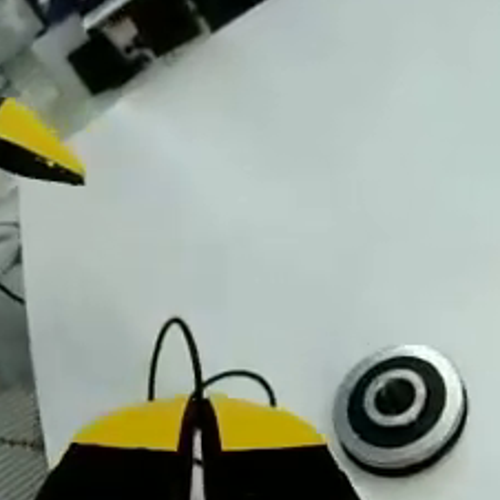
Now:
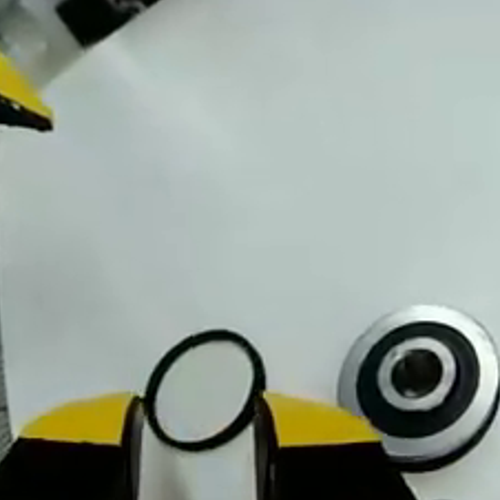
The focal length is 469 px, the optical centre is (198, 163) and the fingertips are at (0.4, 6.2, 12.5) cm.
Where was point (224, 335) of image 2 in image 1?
[243, 373]
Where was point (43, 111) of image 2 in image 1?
[75, 168]
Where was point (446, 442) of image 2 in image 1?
[417, 453]
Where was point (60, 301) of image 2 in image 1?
[89, 339]
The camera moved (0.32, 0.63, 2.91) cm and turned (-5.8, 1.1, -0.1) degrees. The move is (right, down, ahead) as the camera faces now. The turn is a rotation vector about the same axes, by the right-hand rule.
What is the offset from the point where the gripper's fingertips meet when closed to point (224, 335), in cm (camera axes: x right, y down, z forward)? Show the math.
Same point in image 1: (243, 373)
Lens distortion: too large to triangulate
Estimated depth: about 15.7 cm
Right of the camera: about 0.9 cm
Down from the camera: about 6.0 cm
From the fingertips = (right, down, depth) - fingertips = (0.9, 6.0, 15.7) - (0.4, 6.2, 12.5) = (0.5, -0.2, 3.2) cm
Between the fingers? no
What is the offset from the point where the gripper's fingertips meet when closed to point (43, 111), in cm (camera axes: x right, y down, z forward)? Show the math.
Same point in image 1: (75, 168)
Lens distortion: too large to triangulate
Estimated depth: about 16.0 cm
Right of the camera: about -5.5 cm
Down from the camera: about -1.9 cm
From the fingertips = (right, down, depth) - fingertips = (-5.5, -1.9, 16.0) - (0.4, 6.2, 12.5) = (-5.9, -8.1, 3.5) cm
Between the fingers? no
